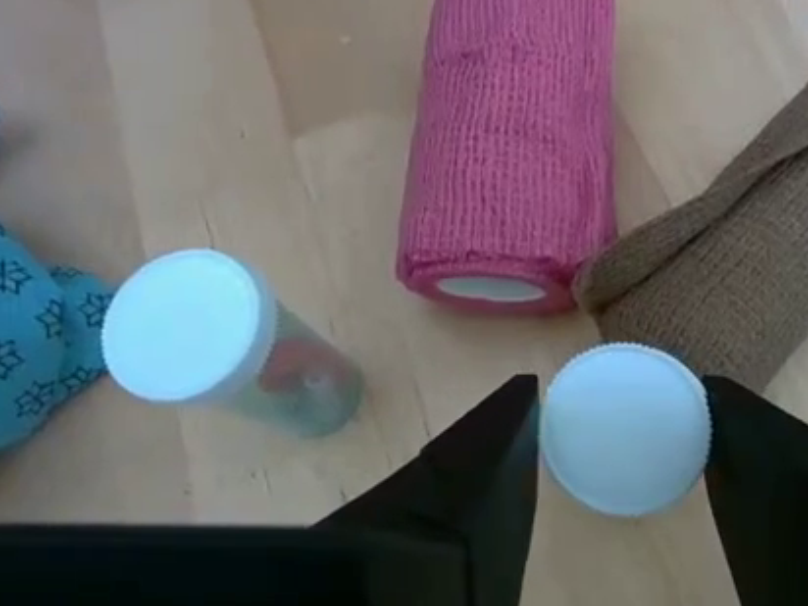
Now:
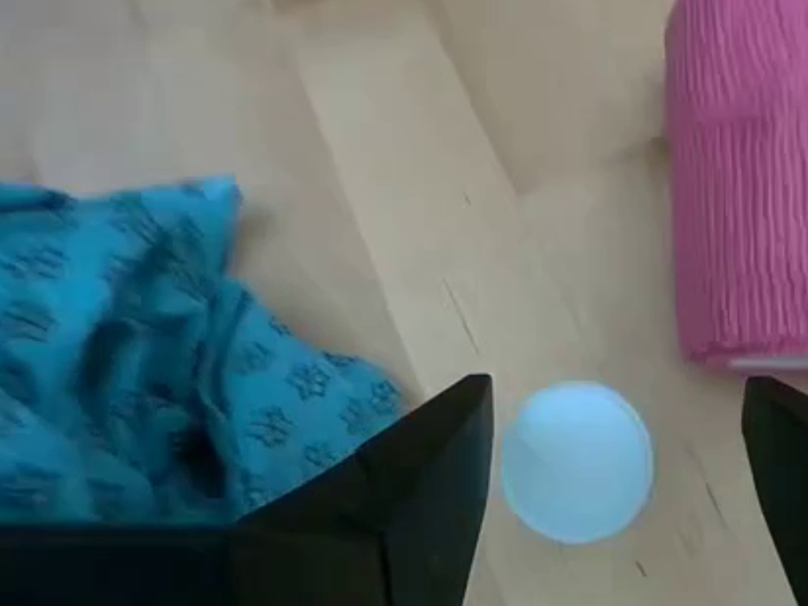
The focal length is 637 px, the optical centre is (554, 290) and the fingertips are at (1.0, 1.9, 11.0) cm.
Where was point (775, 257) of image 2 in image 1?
[471, 175]
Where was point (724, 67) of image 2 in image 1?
[462, 9]
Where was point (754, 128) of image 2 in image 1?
[473, 62]
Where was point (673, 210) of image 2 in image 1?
[412, 145]
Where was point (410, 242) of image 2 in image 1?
[178, 172]
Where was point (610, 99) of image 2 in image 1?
[399, 61]
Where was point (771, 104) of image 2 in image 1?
[491, 41]
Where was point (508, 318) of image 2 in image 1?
[260, 251]
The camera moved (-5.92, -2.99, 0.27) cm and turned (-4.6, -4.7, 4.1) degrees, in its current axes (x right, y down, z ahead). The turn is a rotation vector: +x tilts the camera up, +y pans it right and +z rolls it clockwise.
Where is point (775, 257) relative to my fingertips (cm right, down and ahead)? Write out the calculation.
Same point in image 1: (471, 175)
Lens distortion: small
Corrected for the turn = (471, 175) rotated by (4.6, 4.7, -4.1) degrees = (513, 127)
Parallax in x = 513 - 775 = -262 px
Pixels from centre = 513 - 554 = -41 px
Depth = (focal length * move right - pixels from centre * move ahead) / parallax = (637 * (-5.92) - (-41) * 0.27) / (-262) = (-3771.04 - (-11.07)) / (-262) = -3759.97 / (-262) = 14.4 cm
Right of the camera = (x - centre x) * depth / focal length = (775 - 554) * 14.4 / 637 = 5.0 cm
Down from the camera = (y - centre y) * depth / focal length = (257 - 290) * 14.4 / 637 = -0.7 cm
From the fingertips = (right, down, depth) - fingertips = (5.0, -0.7, 14.4) - (1.0, 1.9, 11.0) = (4.0, -2.6, 3.4) cm
Between the fingers? no
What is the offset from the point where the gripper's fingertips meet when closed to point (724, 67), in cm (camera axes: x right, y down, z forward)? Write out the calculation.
Same point in image 1: (462, 9)
Lens distortion: small
Corrected for the turn = (462, 9) rotated by (4.6, 4.7, -4.1) degrees = (490, -45)
Parallax in x = 490 - 724 = -234 px
Pixels from centre = 490 - 554 = -64 px
Depth = (focal length * move right - pixels from centre * move ahead) / parallax = (637 * (-5.92) - (-64) * 0.27) / (-234) = (-3771.04 - (-17.28)) / (-234) = -3753.76 / (-234) = 16.0 cm
Right of the camera = (x - centre x) * depth / focal length = (724 - 554) * 16.0 / 637 = 4.3 cm
Down from the camera = (y - centre y) * depth / focal length = (67 - 290) * 16.0 / 637 = -5.6 cm
From the fingertips = (right, down, depth) - fingertips = (4.3, -5.6, 16.0) - (1.0, 1.9, 11.0) = (3.3, -7.5, 5.0) cm
Between the fingers? no
